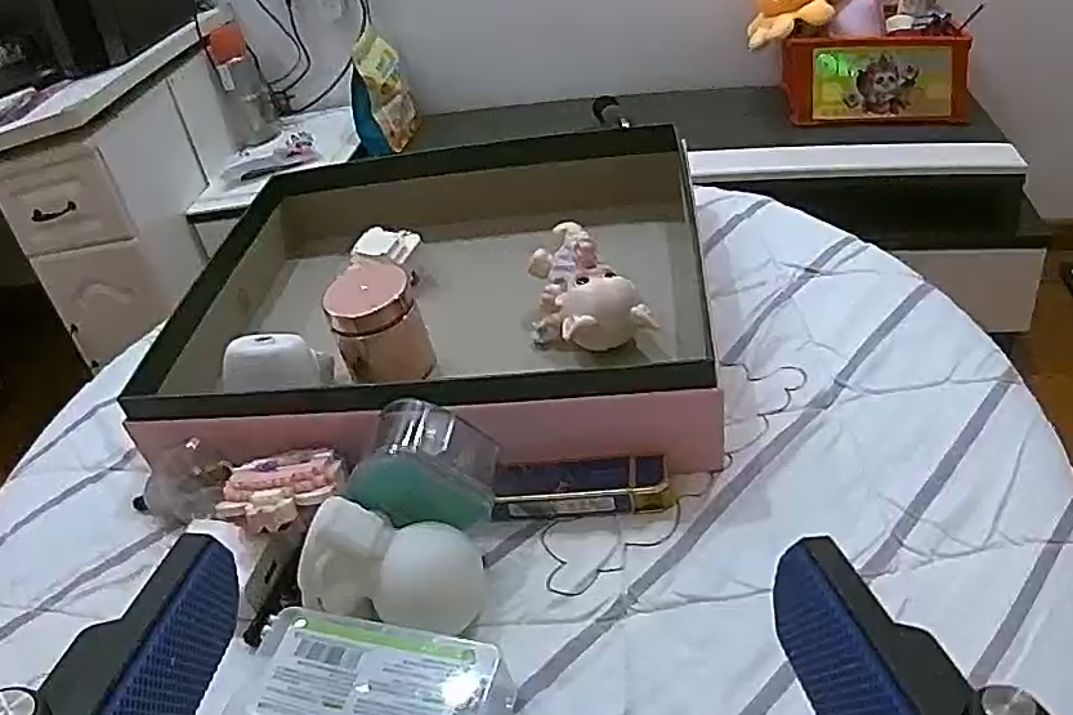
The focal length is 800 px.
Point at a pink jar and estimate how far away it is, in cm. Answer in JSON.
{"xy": [370, 307], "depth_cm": 37.2}
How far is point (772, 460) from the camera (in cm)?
31.6
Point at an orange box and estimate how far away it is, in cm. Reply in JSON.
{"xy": [841, 80], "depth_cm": 117.7}
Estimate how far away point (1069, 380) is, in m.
1.16
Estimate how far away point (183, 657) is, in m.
0.09
